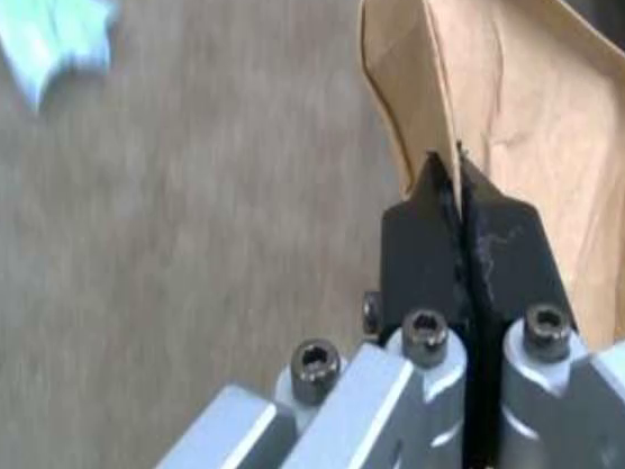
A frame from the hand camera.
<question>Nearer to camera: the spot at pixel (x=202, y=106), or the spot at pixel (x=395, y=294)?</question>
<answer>spot at pixel (x=395, y=294)</answer>
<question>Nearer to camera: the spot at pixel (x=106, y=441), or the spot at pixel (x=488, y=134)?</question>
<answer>spot at pixel (x=488, y=134)</answer>
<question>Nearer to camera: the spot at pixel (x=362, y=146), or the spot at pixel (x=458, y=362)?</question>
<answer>spot at pixel (x=458, y=362)</answer>
